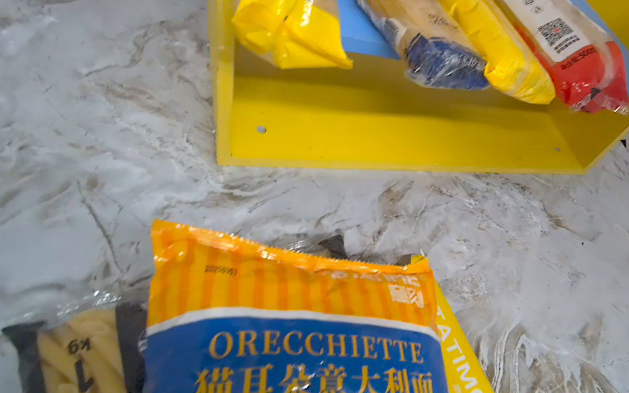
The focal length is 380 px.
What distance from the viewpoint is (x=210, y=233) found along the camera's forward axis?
0.780ft

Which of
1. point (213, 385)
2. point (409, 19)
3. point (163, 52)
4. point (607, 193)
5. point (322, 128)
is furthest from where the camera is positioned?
point (607, 193)

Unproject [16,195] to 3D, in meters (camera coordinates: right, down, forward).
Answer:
(-0.219, 0.002, 0.343)

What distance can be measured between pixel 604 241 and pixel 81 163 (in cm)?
58.5

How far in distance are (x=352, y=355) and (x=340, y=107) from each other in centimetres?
32.2

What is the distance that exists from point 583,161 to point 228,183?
0.49 meters

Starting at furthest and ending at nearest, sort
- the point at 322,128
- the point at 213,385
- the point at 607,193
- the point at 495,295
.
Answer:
the point at 607,193
the point at 322,128
the point at 495,295
the point at 213,385

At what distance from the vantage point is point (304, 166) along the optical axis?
0.42 metres

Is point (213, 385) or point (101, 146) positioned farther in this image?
point (101, 146)

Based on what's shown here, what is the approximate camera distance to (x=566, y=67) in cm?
31.1

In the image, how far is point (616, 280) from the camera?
0.41 metres

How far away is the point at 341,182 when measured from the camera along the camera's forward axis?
41.6cm

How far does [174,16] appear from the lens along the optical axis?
1.690 ft

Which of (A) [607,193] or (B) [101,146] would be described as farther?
(A) [607,193]

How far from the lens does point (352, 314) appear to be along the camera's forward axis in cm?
21.4

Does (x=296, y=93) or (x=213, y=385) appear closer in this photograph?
(x=213, y=385)

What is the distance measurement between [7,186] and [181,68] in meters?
0.19

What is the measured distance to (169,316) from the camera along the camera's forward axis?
21.0 centimetres

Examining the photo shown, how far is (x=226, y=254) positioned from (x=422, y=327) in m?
0.12

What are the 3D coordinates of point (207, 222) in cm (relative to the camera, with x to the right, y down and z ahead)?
(-8.8, 2.3, 35.8)

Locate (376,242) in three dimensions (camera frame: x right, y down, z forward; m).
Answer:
(0.063, 0.044, 0.377)

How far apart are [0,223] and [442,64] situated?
1.108 ft

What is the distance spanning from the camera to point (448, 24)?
28.9cm
